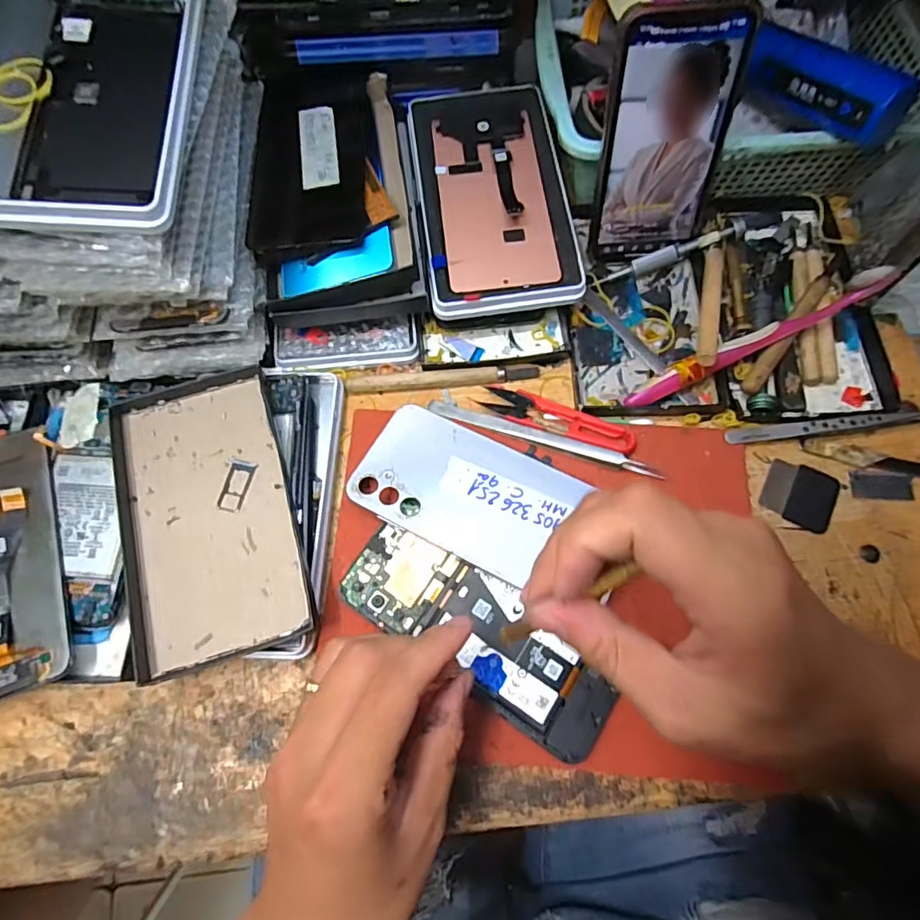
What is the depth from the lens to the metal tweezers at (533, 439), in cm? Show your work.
Edge pixels: (428, 404), (657, 472)
True span parallel to the image plane ~ 15.3 cm
Span in pixels = sqrt((657 - 428)**2 + (472 - 404)**2) = 239 px
Focal length ~ 550 px
Depth = focal length * true span / span in pixels = 550 * 15.3 / 239 = 35.2 cm
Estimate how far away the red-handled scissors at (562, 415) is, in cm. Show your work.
Edge pixels: (488, 390), (635, 438)
True span parallel to the image plane ~ 10.0 cm
Span in pixels = sqrt((635 - 488)**2 + (438 - 390)**2) = 155 px
Depth = focal length * true span / span in pixels = 550 * 10.0 / 155 = 35.5 cm
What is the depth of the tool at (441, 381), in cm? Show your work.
Edge pixels: (344, 386), (540, 373)
True span parallel to the image plane ~ 13.3 cm
Span in pixels = sqrt((540 - 344)**2 + (386 - 373)**2) = 196 px
Depth = focal length * true span / span in pixels = 550 * 13.3 / 196 = 37.3 cm
